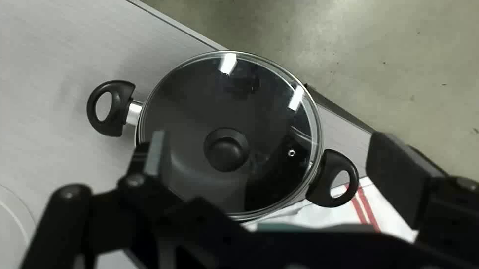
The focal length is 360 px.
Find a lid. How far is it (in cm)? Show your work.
Pixel: (231, 106)
Opposite edges: (148, 98), (317, 165)
Apparent span = sqrt((317 - 148)^2 + (165 - 98)^2) = 182 px
True span ≈ 24.5 cm
Depth = focal length * true span / apparent span = 360 * 24.5 / 182 = 48.5 cm
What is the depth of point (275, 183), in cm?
52.1
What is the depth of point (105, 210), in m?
0.109
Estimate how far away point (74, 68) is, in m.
0.589
